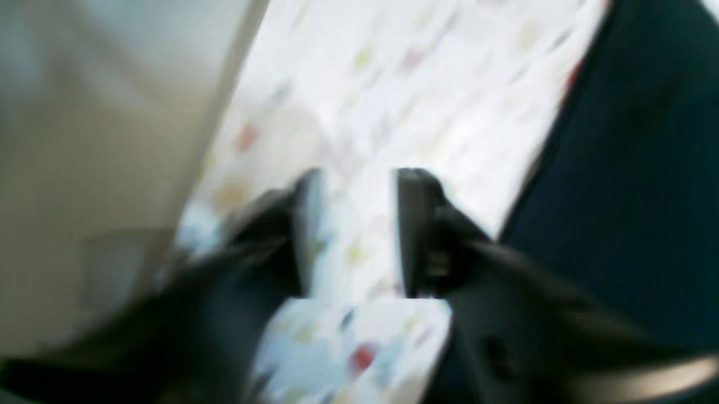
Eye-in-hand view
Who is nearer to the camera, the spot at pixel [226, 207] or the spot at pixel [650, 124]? The spot at pixel [226, 207]
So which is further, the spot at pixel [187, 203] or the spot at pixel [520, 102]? The spot at pixel [520, 102]
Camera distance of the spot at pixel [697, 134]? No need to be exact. 17 centimetres
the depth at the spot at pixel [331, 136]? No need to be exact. 15 centimetres
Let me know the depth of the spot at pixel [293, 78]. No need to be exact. 15 centimetres
